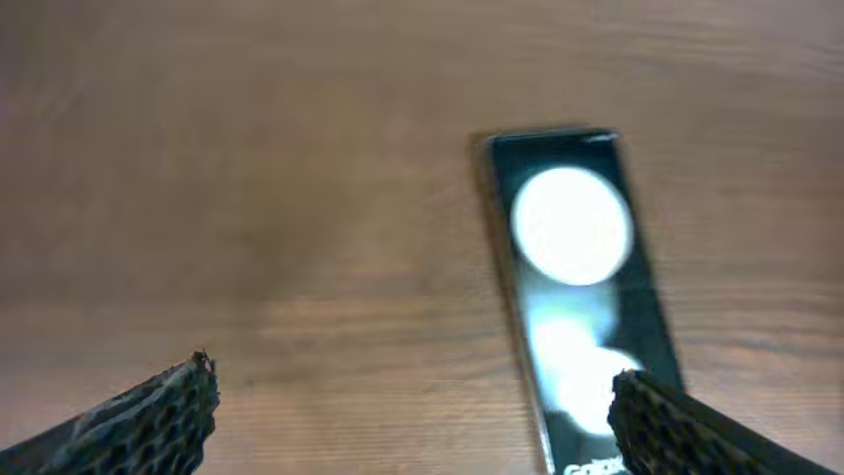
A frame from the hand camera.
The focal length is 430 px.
The small black glossy smartphone sits on which side of the fingers, left or right?
right
Looking down the gripper's axis, how far ahead of the tips is the small black glossy smartphone?
0.096 m
